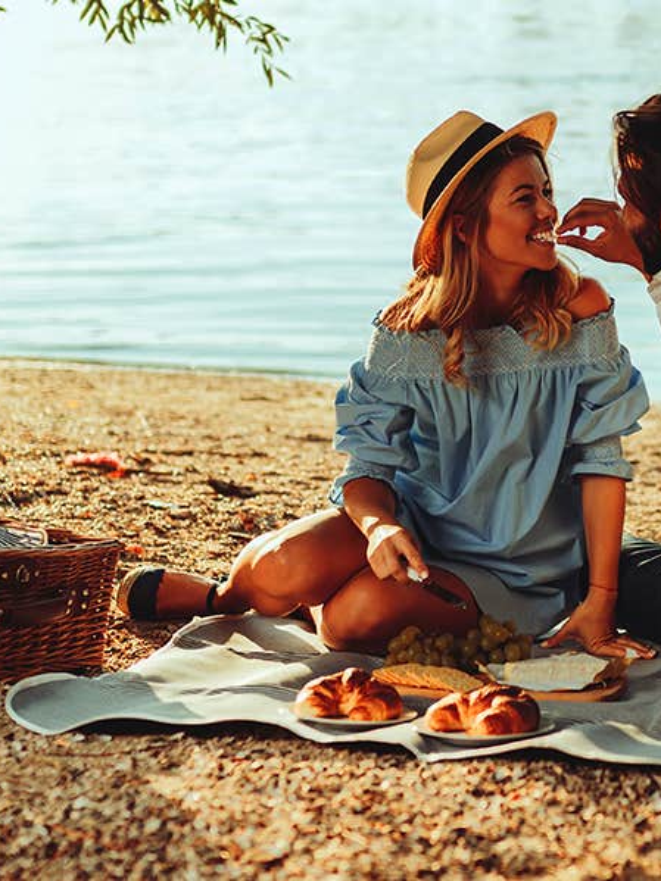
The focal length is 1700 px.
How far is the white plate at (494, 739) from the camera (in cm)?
333.4
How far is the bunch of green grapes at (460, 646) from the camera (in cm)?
385.9
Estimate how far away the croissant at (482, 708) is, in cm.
340.0
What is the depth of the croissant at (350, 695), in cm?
349.0
